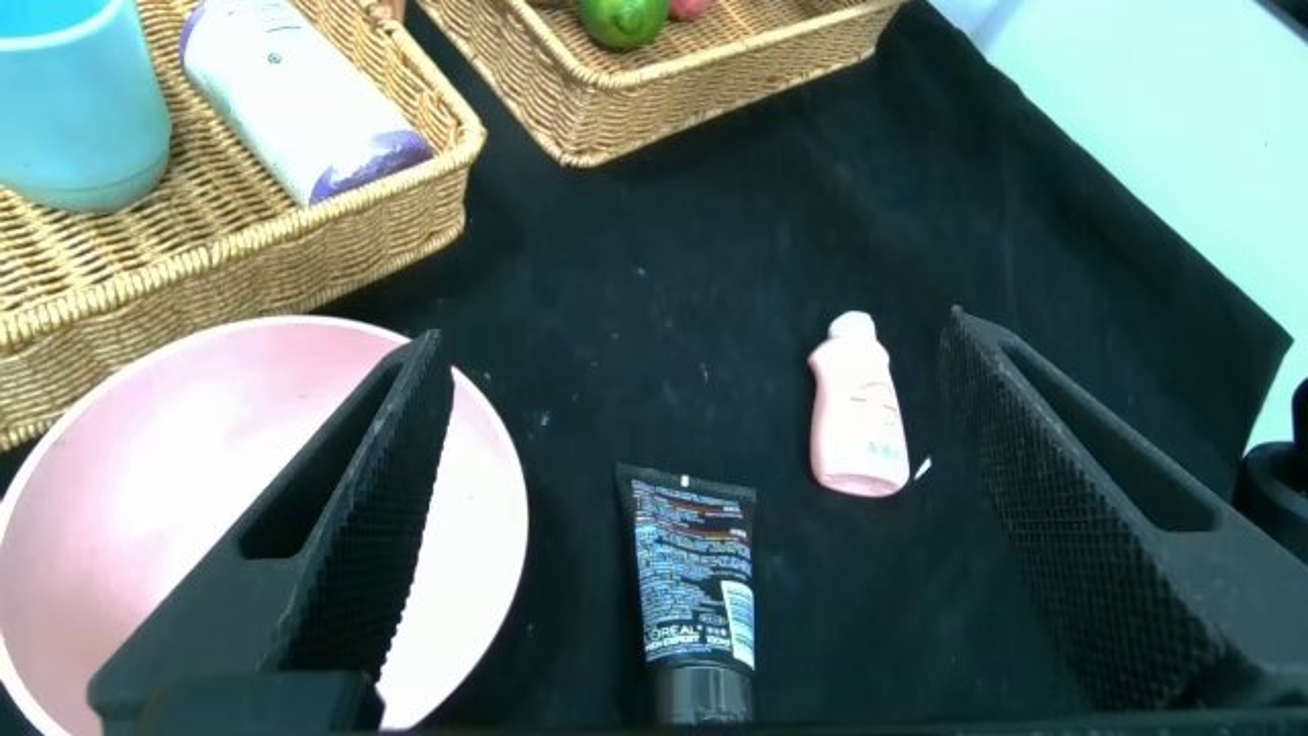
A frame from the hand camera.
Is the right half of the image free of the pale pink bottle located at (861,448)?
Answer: no
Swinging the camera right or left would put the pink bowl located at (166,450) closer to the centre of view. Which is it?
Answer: left
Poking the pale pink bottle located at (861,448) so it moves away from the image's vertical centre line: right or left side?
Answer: left
